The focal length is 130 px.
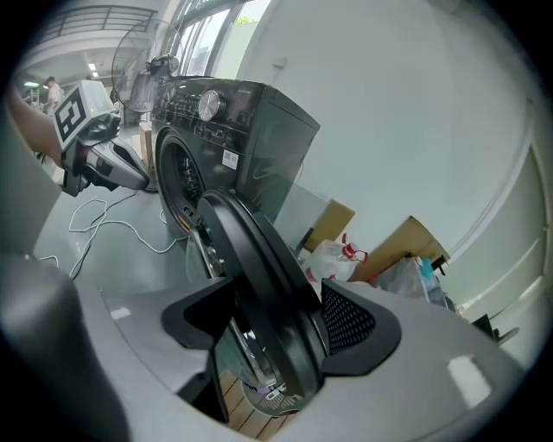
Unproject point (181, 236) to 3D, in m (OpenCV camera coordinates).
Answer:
(-0.584, 0.112, 0.688)

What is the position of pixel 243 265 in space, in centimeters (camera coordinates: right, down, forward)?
(-2.3, 3.2, 8.4)

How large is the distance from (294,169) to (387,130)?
62.5 centimetres

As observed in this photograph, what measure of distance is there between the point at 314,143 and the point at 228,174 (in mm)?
724

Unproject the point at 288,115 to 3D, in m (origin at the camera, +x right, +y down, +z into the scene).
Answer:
(0.026, -0.255, 0.274)

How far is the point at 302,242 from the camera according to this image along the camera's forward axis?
109.1 cm

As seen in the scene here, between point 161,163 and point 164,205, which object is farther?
point 164,205

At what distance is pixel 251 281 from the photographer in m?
0.08

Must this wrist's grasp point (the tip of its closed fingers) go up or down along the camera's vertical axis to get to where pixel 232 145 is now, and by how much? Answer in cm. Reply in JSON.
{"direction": "up", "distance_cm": 19.7}

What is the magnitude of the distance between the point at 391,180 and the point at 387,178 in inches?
1.31

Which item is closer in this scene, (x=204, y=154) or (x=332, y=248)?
(x=204, y=154)

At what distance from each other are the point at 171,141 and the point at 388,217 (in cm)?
121.3

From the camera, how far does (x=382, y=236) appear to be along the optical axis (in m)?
0.80

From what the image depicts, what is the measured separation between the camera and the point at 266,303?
0.08 meters

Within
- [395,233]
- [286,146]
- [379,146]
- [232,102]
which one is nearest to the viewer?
[232,102]

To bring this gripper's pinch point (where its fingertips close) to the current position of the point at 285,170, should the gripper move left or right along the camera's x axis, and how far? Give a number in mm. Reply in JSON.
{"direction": "right", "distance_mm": 37}

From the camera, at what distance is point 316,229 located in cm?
98.9

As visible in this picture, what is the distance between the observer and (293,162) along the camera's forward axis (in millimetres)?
519

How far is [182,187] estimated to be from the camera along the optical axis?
59.8cm

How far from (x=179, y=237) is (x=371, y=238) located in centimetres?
135.1

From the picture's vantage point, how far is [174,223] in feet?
2.00

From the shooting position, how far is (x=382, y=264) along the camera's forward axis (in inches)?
34.40

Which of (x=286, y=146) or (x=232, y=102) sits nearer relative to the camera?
(x=232, y=102)

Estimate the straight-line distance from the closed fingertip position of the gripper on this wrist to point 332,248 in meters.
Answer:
0.68

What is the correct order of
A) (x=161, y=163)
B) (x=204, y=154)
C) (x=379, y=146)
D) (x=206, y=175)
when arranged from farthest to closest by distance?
(x=379, y=146), (x=161, y=163), (x=206, y=175), (x=204, y=154)

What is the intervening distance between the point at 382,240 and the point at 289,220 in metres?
0.72

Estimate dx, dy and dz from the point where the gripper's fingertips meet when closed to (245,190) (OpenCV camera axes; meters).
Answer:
(-0.070, -0.120, 0.201)
